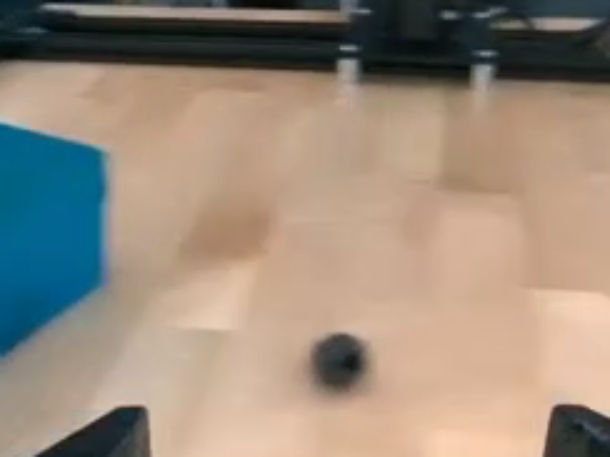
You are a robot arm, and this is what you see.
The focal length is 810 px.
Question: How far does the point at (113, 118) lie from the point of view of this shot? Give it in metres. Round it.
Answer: In this image, the depth of the point at (113, 118) is roughly 0.61 m.

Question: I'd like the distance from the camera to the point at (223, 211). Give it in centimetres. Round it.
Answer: Measured from the camera, the point at (223, 211) is 48 cm away.

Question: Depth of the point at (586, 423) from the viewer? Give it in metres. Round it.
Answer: From where the picture was taken, the point at (586, 423) is about 0.10 m away.

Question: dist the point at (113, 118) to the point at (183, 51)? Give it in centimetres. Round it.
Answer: The point at (113, 118) and the point at (183, 51) sit about 13 cm from each other.

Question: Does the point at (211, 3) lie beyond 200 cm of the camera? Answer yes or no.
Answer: no

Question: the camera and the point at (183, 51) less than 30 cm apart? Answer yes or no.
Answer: no

